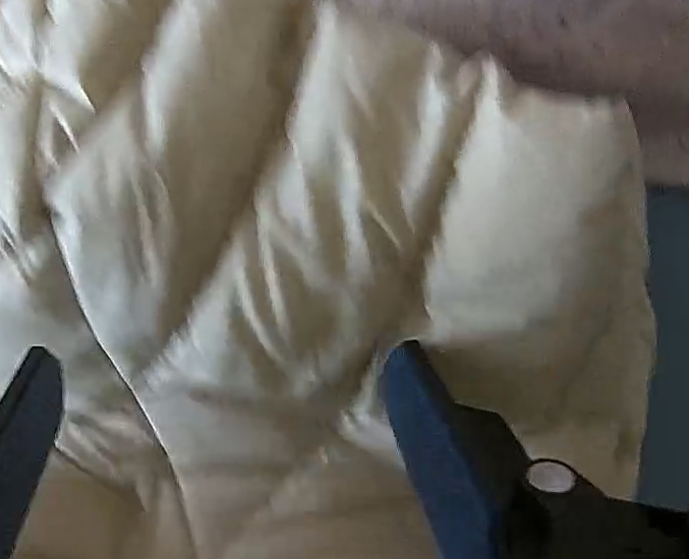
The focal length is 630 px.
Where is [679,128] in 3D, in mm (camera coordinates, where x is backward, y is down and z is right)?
(-232, -56, 141)

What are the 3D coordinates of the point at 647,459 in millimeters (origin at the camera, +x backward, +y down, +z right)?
(-182, 60, 99)

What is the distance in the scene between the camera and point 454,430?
0.094 m

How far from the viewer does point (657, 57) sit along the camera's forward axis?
0.214m

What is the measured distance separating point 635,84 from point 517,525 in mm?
204

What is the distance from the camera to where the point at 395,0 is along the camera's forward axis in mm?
239

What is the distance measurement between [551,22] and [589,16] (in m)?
0.016

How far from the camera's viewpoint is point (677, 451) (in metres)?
0.182

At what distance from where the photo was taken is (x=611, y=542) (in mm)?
70

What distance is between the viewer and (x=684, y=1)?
0.194m

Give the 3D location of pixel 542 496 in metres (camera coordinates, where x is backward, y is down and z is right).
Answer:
(-0.078, 0.029, 0.027)

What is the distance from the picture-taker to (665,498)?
173 mm

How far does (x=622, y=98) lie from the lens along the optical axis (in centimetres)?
23.1

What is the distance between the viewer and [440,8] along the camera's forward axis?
234 millimetres
